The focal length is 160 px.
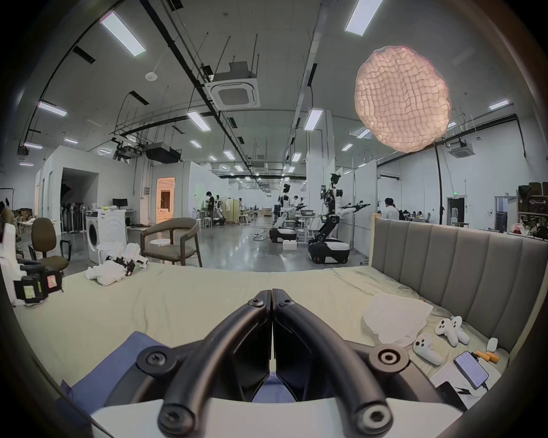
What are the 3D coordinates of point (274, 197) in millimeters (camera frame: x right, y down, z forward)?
(34, -1032, 7764)

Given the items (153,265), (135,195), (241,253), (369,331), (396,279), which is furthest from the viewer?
(135,195)

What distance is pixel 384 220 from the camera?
0.922m

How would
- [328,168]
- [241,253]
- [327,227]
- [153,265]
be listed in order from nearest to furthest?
[153,265], [327,227], [241,253], [328,168]

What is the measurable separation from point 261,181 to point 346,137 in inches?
176.86

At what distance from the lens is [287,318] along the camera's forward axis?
0.076m

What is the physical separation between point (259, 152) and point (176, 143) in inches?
162.63

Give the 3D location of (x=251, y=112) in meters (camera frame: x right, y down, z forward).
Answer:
(-0.940, -4.381, 5.806)

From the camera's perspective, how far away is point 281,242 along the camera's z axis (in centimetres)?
419.4

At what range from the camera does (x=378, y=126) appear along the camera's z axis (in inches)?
40.86

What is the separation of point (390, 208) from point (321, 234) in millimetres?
1606

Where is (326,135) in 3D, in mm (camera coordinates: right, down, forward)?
(2102, -3356, 5813)

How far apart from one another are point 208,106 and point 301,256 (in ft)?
14.253

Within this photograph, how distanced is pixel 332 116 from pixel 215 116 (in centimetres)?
471.1

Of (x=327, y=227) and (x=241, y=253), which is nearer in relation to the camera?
(x=327, y=227)

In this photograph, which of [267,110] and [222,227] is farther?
[222,227]

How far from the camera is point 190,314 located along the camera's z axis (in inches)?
20.02

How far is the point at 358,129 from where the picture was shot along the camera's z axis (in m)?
6.046

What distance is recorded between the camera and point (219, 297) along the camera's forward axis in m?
0.668

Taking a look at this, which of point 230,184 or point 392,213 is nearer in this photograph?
point 392,213

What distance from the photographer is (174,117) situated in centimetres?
393.2

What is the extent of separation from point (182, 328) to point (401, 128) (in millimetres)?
1702

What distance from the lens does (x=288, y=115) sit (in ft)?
19.211
